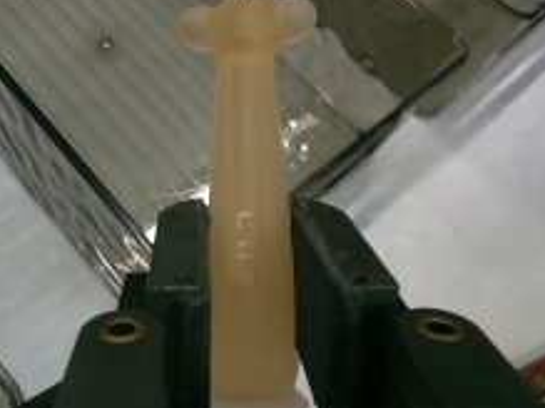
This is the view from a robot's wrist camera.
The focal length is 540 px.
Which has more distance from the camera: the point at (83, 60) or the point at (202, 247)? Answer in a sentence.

Of the point at (202, 247) and the point at (83, 60), the more remote from the camera is the point at (83, 60).

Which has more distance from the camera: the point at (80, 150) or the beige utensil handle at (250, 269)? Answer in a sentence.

Of the beige utensil handle at (250, 269) and the point at (80, 150), the more remote from the camera is the point at (80, 150).

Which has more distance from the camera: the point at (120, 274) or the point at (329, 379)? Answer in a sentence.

Of the point at (329, 379) and the point at (120, 274), the more remote from the camera is the point at (120, 274).

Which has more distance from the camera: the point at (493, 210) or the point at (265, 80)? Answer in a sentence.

Of the point at (265, 80) and the point at (493, 210), the more remote from the camera is the point at (493, 210).

